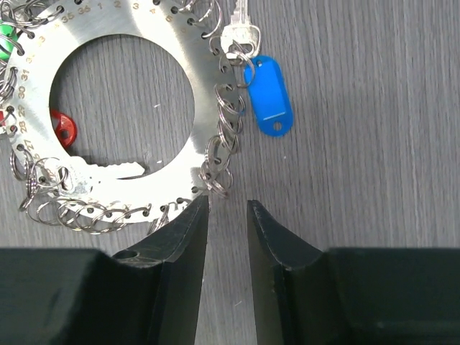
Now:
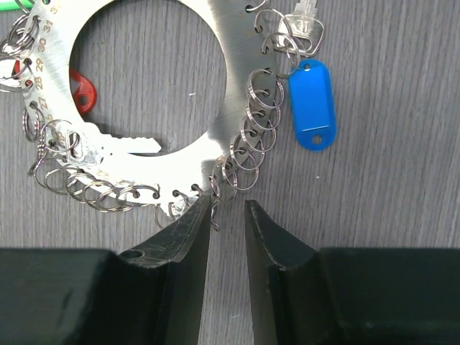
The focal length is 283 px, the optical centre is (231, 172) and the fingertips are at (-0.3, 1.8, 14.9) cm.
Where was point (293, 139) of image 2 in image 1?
[255, 127]
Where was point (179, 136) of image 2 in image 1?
[154, 155]
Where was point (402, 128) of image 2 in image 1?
[349, 98]
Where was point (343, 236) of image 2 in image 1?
[319, 206]
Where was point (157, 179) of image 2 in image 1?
[146, 198]
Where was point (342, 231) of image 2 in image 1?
[318, 201]
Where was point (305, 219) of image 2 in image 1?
[282, 198]
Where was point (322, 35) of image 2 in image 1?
[260, 34]
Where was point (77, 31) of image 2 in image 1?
[51, 74]
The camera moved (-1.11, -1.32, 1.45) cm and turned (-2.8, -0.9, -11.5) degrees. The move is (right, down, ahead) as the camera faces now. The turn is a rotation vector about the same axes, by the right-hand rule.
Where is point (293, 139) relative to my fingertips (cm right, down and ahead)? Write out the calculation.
Same point in image 1: (255, 127)
Lens distortion: small
Corrected for the turn = (255, 127) rotated by (2.8, 0.9, 11.5) degrees = (270, 119)
Disparity in x = 270 - 293 = -23 px
Pixels from centre = 270 - 231 = 39 px
Depth = (focal length * move right - pixels from centre * move ahead) / disparity = (283 * (-1.11) - 39 * 1.45) / (-23) = (-314.13 - 56.55) / (-23) = -370.68 / (-23) = 16.1 cm
Right of the camera = (x - centre x) * depth / focal length = (293 - 231) * 16.1 / 283 = 3.5 cm
Down from the camera = (y - centre y) * depth / focal length = (139 - 172) * 16.1 / 283 = -1.9 cm
Offset = (right, down, depth) - fingertips = (3.5, -1.9, 16.1) - (-0.3, 1.8, 14.9) = (3.8, -3.7, 1.2) cm
If I closed now, would that point be between the fingertips? no
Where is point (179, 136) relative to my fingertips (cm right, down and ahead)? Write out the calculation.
Same point in image 1: (154, 155)
Lens distortion: small
Corrected for the turn = (154, 155) rotated by (2.8, 0.9, 11.5) degrees = (165, 127)
Disparity in x = 165 - 179 = -14 px
Pixels from centre = 165 - 231 = -66 px
Depth = (focal length * move right - pixels from centre * move ahead) / disparity = (283 * (-1.11) - (-66) * 1.45) / (-14) = (-314.13 - (-95.7)) / (-14) = -218.43 / (-14) = 15.6 cm
Right of the camera = (x - centre x) * depth / focal length = (179 - 231) * 15.6 / 283 = -2.9 cm
Down from the camera = (y - centre y) * depth / focal length = (136 - 172) * 15.6 / 283 = -2.0 cm
Offset = (right, down, depth) - fingertips = (-2.9, -2.0, 15.6) - (-0.3, 1.8, 14.9) = (-2.6, -3.8, 0.7) cm
If I closed now, would that point be between the fingertips? no
